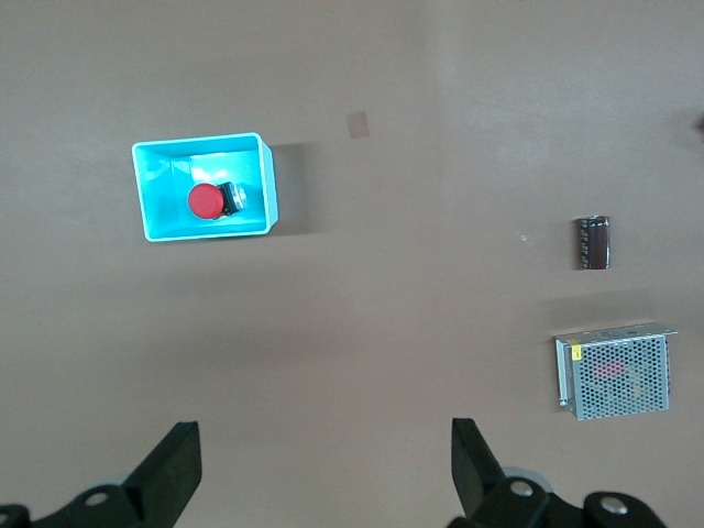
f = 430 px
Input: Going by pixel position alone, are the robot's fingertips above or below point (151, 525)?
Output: above
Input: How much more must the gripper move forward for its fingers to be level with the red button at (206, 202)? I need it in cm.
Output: 31.1
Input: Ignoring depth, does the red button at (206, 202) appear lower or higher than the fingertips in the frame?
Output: higher
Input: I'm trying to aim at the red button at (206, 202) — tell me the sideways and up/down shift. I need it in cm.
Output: left 15.3, up 10.7
